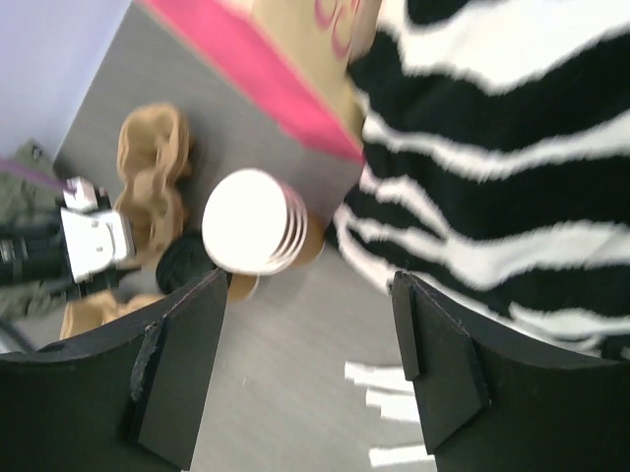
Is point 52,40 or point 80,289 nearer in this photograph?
point 80,289

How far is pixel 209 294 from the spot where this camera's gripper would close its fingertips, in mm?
39

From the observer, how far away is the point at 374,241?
0.398 metres

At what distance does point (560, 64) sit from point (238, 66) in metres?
0.217

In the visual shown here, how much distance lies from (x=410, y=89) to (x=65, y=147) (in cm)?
63.3

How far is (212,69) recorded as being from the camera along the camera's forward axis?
558 millimetres

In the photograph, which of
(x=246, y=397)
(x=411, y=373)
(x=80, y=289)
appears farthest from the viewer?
(x=246, y=397)

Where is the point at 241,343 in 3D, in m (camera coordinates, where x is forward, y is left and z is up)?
(0.475, 0.092, -0.133)

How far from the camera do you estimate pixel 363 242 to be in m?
0.413

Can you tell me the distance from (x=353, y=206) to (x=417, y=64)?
17.7cm

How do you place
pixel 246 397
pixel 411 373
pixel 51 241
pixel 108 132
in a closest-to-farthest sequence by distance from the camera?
pixel 411 373, pixel 51 241, pixel 246 397, pixel 108 132

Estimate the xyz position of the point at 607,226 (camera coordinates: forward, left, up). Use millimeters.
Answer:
(211, -162, 5)

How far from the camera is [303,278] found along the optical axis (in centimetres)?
45.8

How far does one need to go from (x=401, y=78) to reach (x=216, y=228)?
0.204 meters

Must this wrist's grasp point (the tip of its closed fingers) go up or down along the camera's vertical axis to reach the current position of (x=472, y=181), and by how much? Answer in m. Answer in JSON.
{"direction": "up", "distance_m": 0.053}

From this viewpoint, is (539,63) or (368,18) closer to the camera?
(539,63)

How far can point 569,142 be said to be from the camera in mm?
205

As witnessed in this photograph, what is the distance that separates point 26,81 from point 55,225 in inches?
17.66

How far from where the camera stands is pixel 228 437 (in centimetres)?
46.2

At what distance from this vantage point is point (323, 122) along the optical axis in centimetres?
34.1

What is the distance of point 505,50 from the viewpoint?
0.210m

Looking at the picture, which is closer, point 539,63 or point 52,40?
point 539,63

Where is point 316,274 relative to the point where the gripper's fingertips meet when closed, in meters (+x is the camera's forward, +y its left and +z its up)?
(0.303, -0.003, -0.028)

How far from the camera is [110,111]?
62.3 cm

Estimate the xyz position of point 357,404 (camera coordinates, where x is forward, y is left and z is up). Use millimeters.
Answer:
(413, -44, -182)

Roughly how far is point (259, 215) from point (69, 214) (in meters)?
0.155

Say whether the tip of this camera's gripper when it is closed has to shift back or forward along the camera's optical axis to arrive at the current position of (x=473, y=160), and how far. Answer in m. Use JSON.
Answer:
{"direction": "forward", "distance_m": 0.092}
